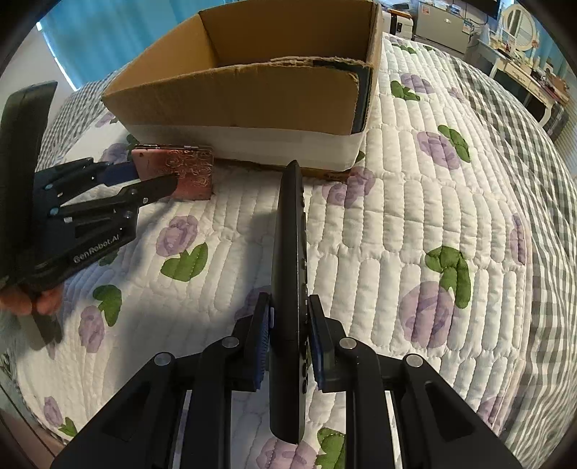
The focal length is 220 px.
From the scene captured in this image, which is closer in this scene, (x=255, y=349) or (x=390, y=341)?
(x=255, y=349)

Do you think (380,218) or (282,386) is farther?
(380,218)

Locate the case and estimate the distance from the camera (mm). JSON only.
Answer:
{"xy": [180, 173], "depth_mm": 158}

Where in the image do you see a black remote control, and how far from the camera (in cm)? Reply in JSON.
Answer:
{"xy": [290, 271], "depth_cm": 10.6}

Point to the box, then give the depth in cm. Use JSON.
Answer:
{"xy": [252, 97], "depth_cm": 10.3}

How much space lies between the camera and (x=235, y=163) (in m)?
0.190

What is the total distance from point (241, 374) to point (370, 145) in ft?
0.606

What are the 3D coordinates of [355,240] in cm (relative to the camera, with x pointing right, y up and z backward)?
(4.7, 0.2, -15.0)

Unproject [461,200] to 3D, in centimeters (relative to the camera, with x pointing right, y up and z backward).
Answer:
(13.3, 3.2, -13.0)

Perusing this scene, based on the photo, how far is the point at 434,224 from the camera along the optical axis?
133mm

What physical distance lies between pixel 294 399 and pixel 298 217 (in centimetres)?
9.2

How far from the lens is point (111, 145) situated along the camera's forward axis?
0.197 metres

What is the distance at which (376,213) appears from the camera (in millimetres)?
149

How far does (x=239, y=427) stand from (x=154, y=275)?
147 millimetres

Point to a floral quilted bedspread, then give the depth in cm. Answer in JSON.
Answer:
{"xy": [415, 217], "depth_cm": 13.9}

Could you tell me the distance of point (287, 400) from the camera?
80mm

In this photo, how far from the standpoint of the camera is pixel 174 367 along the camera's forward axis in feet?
0.200

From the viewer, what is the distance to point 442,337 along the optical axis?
0.115 metres

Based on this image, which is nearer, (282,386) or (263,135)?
(282,386)

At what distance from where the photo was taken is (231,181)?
19.0cm

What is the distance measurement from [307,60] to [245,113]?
0.175 ft
